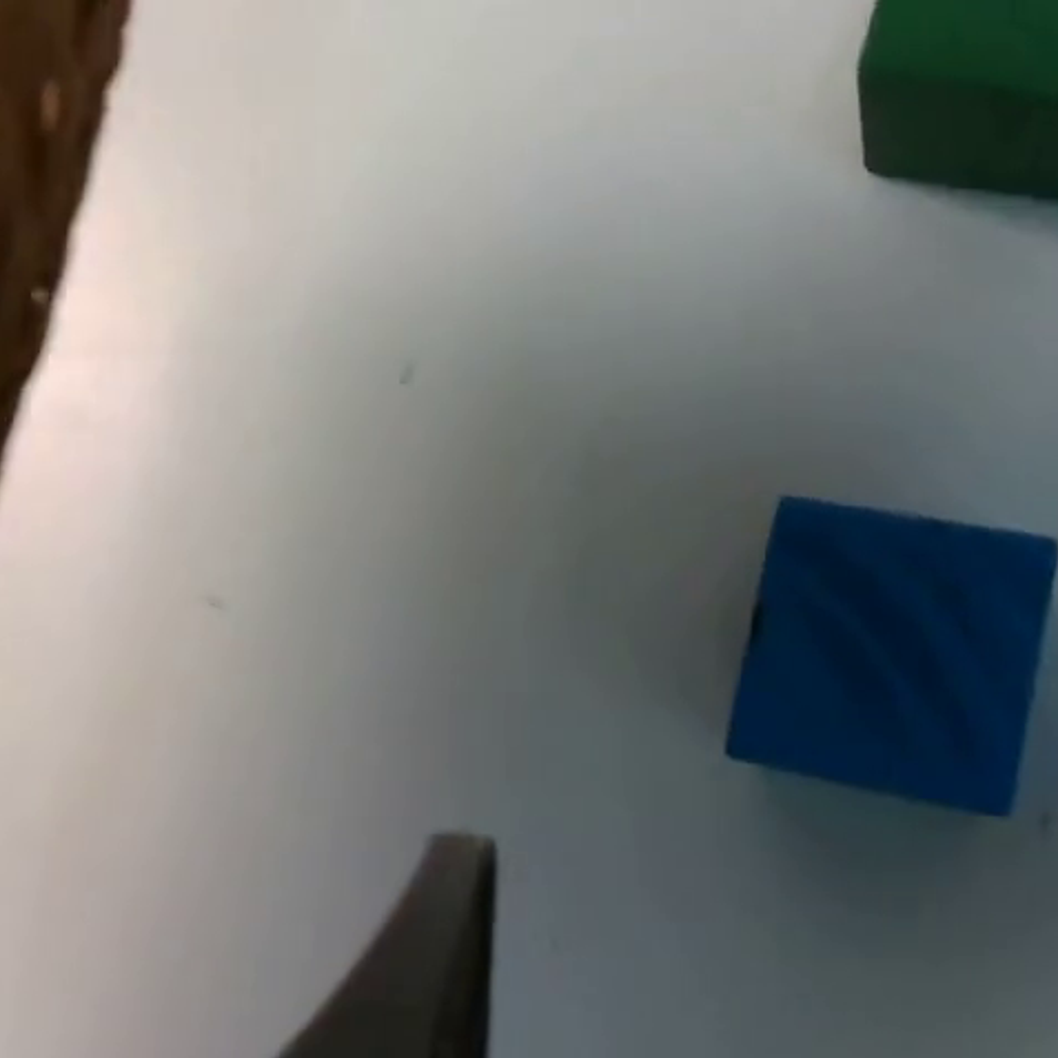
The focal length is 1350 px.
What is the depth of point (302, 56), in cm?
35.5
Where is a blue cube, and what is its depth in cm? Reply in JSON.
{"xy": [894, 653], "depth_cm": 23.7}
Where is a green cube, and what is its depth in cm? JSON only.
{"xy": [1005, 87], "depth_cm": 25.6}
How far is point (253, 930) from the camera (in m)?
0.312
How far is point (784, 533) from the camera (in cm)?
24.6
